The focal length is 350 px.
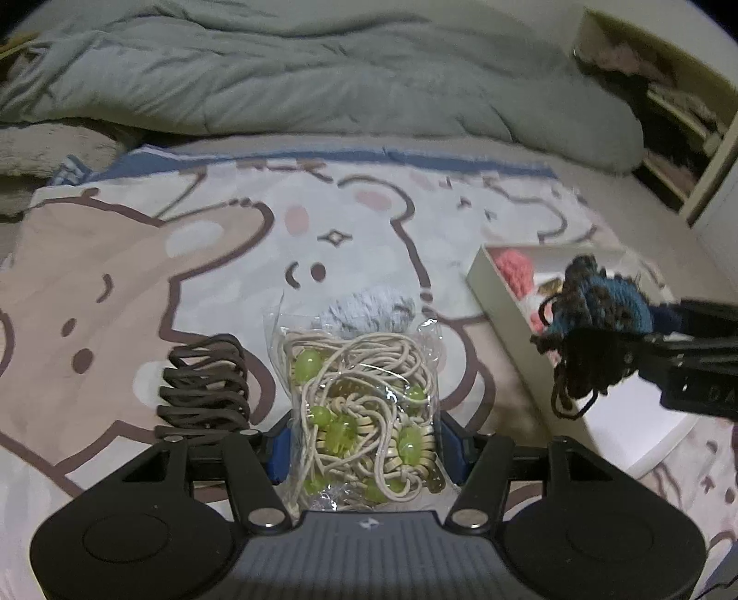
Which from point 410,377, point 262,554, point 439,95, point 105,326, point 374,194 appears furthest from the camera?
point 439,95

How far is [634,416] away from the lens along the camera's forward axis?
0.963 feet

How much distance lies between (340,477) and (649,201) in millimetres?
1254

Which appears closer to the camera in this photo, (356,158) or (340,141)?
(356,158)

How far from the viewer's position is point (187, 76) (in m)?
0.38

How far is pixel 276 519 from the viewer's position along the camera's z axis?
0.197ft

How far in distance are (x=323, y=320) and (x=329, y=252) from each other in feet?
0.35

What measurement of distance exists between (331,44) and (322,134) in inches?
14.01

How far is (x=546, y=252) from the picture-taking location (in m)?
0.37

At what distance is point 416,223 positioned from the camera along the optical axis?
0.40 m

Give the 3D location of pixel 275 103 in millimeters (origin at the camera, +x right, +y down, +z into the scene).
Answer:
(-162, -405, 479)

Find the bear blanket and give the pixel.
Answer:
[139,286]

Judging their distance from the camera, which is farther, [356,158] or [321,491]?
[356,158]

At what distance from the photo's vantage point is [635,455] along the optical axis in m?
0.27

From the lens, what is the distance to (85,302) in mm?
252

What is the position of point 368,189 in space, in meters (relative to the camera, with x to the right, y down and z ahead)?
(-0.001, -0.191, 0.418)

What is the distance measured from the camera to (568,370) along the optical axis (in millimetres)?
163

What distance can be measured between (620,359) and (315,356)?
5.69 inches
